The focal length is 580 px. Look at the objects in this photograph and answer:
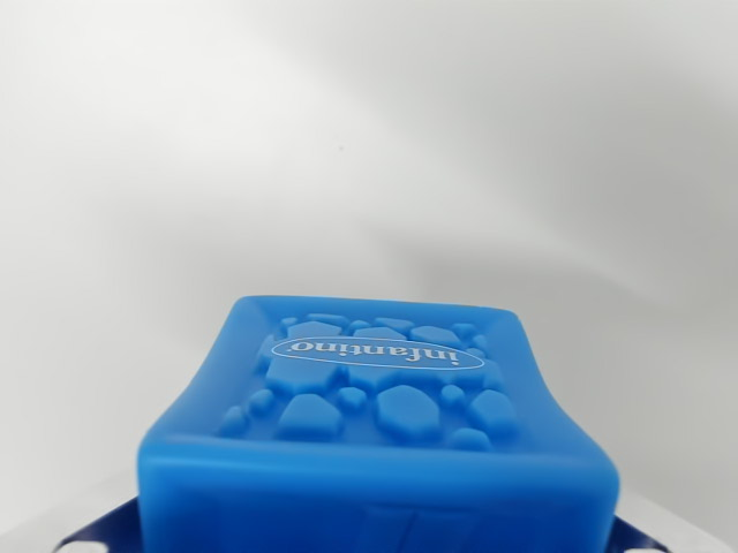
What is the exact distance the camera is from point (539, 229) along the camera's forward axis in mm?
183

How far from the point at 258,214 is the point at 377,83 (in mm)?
54

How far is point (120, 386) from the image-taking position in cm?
20.0

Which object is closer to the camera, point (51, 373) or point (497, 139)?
point (497, 139)

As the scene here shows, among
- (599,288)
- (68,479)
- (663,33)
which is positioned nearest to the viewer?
(663,33)

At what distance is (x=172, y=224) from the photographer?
7.23 inches

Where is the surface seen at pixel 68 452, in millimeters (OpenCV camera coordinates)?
(-109, 61, 207)

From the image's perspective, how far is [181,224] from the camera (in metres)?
0.18

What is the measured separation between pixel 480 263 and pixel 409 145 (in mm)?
43

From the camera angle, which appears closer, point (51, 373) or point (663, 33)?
point (663, 33)

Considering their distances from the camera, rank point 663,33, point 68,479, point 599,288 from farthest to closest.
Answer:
1. point 68,479
2. point 599,288
3. point 663,33

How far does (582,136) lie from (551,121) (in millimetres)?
11

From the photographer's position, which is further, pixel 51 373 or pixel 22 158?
pixel 51 373

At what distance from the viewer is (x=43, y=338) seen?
0.639 ft

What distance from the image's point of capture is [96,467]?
0.21 meters

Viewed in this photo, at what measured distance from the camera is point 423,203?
0.594 ft

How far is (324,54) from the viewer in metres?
0.17

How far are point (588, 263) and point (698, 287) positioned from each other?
3.6cm

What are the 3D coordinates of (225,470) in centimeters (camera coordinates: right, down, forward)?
(-1.8, 2.3, 7.0)

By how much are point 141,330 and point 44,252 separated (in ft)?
0.12

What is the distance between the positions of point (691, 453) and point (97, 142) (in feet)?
0.72

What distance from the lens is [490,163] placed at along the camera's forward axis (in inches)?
6.99

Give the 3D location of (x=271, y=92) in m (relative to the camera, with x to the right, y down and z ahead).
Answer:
(-0.031, -0.055, 0.172)
